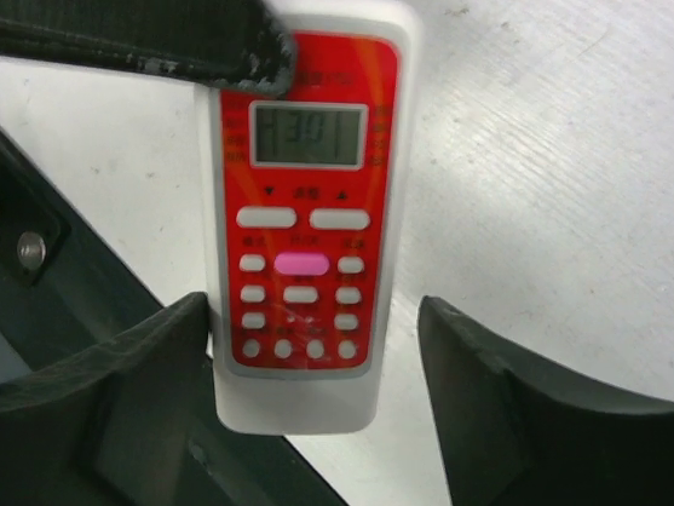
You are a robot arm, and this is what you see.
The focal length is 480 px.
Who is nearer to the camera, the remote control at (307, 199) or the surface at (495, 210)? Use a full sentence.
From the camera's viewpoint, the closer of the remote control at (307, 199) and the surface at (495, 210) is the remote control at (307, 199).
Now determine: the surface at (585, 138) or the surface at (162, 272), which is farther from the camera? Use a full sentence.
Of the two, the surface at (585, 138) and the surface at (162, 272), the farther is the surface at (162, 272).
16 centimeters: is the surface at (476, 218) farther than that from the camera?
yes
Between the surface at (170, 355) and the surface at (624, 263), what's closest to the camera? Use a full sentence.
Of the surface at (170, 355) and the surface at (624, 263), the shallower in depth is the surface at (170, 355).
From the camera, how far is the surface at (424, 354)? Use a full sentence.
The estimated depth of the surface at (424, 354) from the camera is 14.6 centimeters.
